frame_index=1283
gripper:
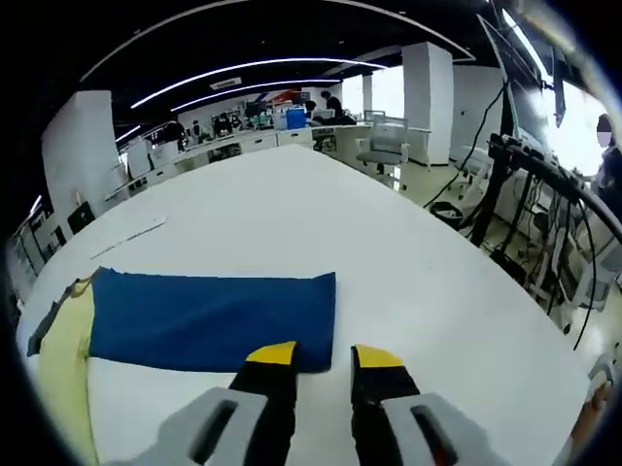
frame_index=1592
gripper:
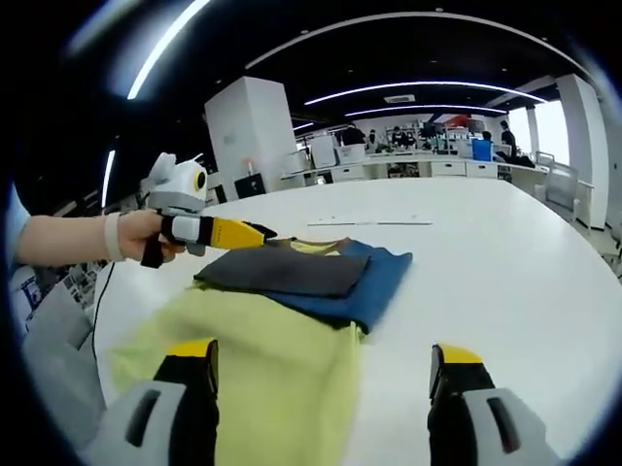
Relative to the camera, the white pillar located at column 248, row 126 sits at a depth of 239.9 cm.
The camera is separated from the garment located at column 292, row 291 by 26.0 cm.
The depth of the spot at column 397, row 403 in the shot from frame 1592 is 11.1 cm.
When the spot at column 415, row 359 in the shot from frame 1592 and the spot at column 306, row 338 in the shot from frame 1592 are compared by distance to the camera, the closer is the spot at column 415, row 359 in the shot from frame 1592.
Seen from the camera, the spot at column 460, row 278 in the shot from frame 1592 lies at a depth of 21.6 cm.
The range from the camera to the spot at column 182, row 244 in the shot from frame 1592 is 20.0 cm.
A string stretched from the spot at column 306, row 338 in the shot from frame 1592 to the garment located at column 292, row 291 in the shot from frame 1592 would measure 8.1 cm.
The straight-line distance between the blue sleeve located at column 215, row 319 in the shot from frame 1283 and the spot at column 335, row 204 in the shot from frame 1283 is 25.3 cm.
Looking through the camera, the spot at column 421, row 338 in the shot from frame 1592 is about 16.0 cm away.
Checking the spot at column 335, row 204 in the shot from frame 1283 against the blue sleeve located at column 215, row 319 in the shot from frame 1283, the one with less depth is the blue sleeve located at column 215, row 319 in the shot from frame 1283.
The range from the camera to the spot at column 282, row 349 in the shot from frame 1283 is 9.9 cm.
